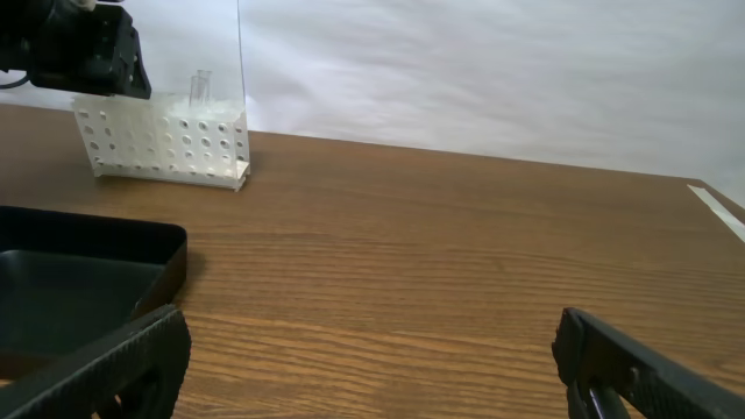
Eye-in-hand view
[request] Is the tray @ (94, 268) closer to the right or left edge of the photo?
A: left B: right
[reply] A
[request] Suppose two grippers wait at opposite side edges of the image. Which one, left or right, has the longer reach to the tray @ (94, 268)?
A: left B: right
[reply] B
